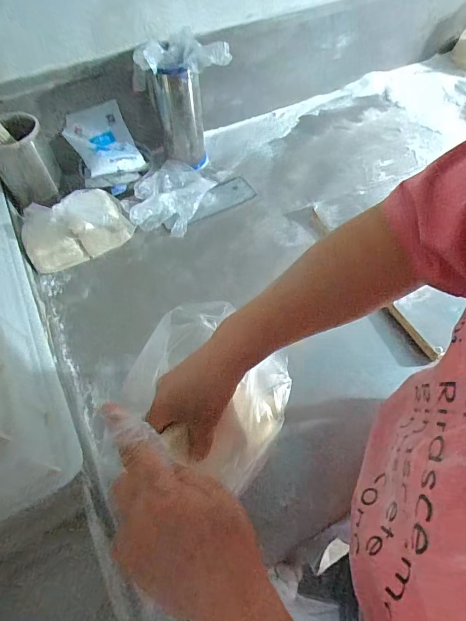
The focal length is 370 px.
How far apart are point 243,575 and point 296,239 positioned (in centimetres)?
53.5

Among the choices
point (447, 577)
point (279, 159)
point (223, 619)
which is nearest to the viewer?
point (447, 577)

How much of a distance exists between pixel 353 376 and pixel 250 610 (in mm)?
363

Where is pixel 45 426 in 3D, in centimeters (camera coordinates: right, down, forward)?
(-21.7, 13.4, 42.7)

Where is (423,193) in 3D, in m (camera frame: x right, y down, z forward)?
(0.140, -0.086, 0.270)

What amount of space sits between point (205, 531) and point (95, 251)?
547mm

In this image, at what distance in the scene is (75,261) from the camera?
0.64 m

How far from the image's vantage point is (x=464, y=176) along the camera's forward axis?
0.800 feet

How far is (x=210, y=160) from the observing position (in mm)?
799

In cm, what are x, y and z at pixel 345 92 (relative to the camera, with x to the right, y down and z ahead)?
(28.1, -54.5, 92.4)

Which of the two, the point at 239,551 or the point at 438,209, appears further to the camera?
the point at 438,209

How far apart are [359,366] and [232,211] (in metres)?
0.38

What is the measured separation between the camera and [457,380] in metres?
0.23

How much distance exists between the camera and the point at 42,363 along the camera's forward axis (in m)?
0.48

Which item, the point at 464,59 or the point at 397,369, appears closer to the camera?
the point at 397,369

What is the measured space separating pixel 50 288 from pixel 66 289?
1.08 inches

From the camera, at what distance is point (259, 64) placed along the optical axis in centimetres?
80.6

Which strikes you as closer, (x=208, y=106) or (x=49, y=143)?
(x=49, y=143)

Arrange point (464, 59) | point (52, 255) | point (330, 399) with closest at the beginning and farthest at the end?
point (330, 399)
point (52, 255)
point (464, 59)

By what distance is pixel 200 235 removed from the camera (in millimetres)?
680

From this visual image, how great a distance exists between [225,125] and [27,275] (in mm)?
571

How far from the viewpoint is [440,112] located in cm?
88.6

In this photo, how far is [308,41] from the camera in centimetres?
82.5
